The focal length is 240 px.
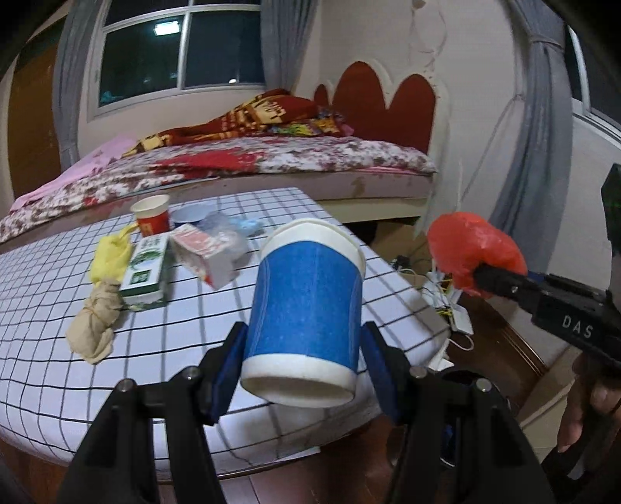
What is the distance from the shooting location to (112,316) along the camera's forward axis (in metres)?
0.201

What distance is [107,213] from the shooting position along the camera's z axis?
492 mm

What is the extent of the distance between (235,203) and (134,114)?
72.85 inches

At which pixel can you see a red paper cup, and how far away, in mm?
(151,215), 313 mm

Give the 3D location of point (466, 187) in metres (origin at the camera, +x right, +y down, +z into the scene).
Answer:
(0.708, -0.331, 0.818)

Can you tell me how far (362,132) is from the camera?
1294 millimetres

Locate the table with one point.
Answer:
[47,349]

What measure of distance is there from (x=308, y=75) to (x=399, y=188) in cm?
165.1

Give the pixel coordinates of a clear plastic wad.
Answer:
[227, 229]

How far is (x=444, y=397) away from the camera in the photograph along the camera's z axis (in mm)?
59

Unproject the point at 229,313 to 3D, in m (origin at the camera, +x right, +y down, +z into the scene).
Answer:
(-0.082, 0.055, 0.250)

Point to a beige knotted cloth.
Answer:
(95, 326)

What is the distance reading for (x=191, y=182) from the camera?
0.570 m

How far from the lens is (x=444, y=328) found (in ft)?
0.772

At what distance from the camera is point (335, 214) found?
83.6 centimetres

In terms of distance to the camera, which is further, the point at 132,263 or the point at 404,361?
the point at 132,263

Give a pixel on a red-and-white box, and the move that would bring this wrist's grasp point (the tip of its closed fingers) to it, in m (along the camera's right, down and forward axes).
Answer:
[206, 256], offset (-0.110, -0.043, 0.122)

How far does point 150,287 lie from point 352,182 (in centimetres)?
71.8

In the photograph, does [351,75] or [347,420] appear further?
[351,75]

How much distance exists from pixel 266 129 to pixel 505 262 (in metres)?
1.511

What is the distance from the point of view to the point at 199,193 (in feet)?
1.935

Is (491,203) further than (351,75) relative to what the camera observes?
No

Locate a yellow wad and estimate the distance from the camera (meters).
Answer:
(111, 256), 0.266 meters
